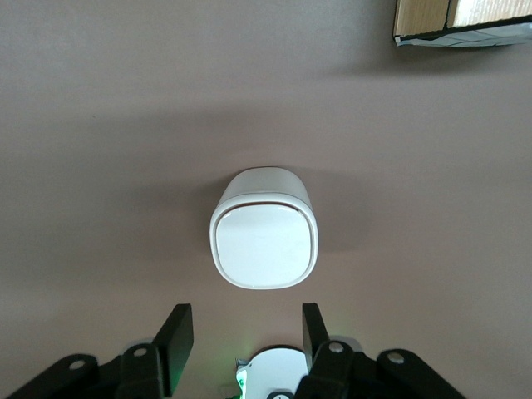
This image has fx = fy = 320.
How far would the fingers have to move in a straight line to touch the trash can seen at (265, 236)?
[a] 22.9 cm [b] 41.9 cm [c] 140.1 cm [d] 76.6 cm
a
